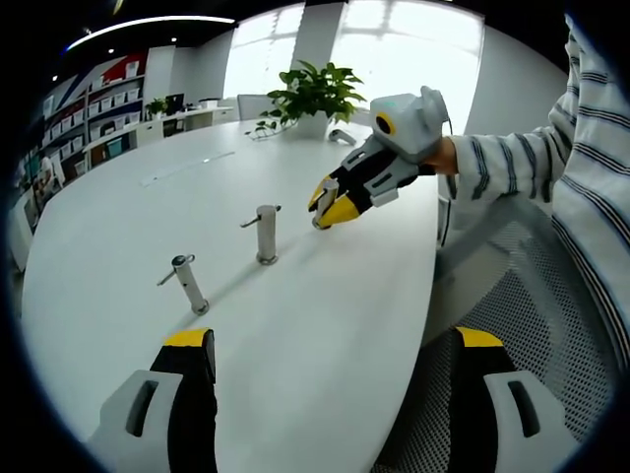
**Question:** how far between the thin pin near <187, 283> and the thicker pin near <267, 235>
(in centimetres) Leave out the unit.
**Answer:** 9.4

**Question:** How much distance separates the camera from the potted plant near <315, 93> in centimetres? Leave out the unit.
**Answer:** 69.3

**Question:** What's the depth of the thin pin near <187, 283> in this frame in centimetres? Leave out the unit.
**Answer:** 13.5

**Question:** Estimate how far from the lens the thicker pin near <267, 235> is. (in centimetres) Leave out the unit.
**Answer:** 20.5

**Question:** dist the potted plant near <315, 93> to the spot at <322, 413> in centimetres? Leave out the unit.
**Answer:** 93.3

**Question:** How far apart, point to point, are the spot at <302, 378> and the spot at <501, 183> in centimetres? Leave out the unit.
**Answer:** 31.4

